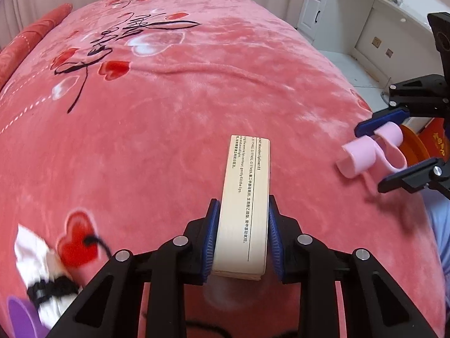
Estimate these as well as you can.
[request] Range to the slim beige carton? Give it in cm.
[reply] 10.3 cm
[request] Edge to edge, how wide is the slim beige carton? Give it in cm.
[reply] 2.6 cm
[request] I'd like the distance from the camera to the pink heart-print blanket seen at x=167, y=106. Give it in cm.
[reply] 16.7 cm
